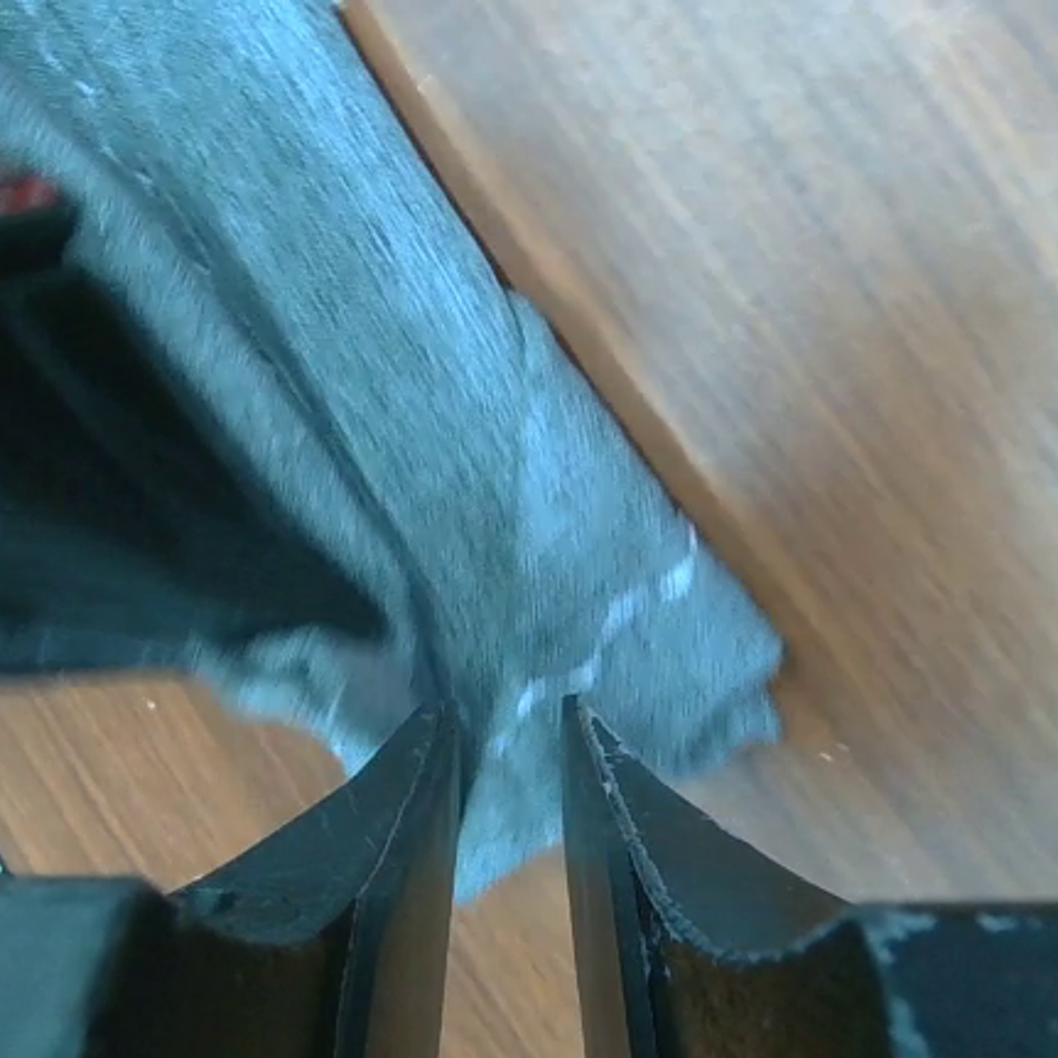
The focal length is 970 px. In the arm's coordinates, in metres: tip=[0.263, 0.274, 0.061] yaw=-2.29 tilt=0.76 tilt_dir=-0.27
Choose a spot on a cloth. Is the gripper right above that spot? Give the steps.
Cloth: pixel (268, 222)
Where the gripper would land: (566, 674)
Offset right in the picture ≈ -0.063 m
Offset up in the picture ≈ 0.081 m
Picture right, in the arm's axes = (cos(yaw), sin(yaw)) = (cos(-2.29), sin(-2.29)) = (-0.659, -0.752)
Picture up, in the arm's axes = (-sin(yaw), cos(yaw)) = (0.752, -0.659)
Move = offset right × picture right + offset up × picture up = -0.063 × (-0.659, -0.752) + 0.081 × (0.752, -0.659) = (0.102, -0.006) m
New position = tip + move = (0.263, 0.274) + (0.102, -0.006) = (0.365, 0.268) m
Distance to move = √(0.102² + (-0.006)²) = 0.102 m
Lined up (within 0.02 m)? 0.102 ≥ 0.02, so no
